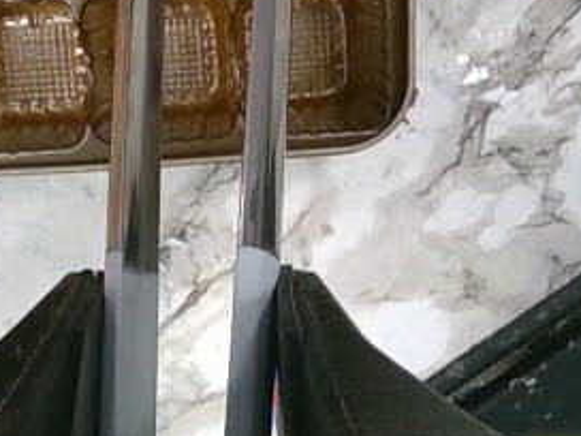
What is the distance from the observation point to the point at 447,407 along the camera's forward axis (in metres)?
0.087

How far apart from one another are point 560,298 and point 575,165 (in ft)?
0.166

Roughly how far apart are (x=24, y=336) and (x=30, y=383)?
0.052 feet

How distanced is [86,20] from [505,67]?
0.143 meters

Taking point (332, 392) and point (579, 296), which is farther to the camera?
point (579, 296)

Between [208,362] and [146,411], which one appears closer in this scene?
[146,411]

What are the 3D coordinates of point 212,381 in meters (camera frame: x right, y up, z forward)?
(-0.030, -0.061, 0.314)

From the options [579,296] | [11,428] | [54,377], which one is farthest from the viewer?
[579,296]

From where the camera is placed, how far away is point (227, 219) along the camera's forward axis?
298 mm

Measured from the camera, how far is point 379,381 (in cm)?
9.4

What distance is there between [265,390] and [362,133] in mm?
121

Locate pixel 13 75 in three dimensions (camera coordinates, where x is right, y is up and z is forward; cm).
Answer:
(-9.2, 4.7, 27.1)

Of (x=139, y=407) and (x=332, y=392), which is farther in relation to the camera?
(x=139, y=407)

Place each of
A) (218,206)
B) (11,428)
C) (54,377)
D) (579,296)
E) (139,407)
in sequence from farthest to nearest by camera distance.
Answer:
(579,296)
(218,206)
(139,407)
(54,377)
(11,428)

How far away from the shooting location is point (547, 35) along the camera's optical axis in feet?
0.953

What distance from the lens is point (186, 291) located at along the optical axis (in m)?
0.303

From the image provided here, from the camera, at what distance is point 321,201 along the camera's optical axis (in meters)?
0.299

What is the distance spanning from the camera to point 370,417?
3.28 inches

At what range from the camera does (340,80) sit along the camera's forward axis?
28.1cm

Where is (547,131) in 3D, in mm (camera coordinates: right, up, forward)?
(90, 31, 300)

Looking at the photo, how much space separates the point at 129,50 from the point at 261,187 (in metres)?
0.033

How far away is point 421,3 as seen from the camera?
283mm

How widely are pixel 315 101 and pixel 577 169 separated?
0.326 feet
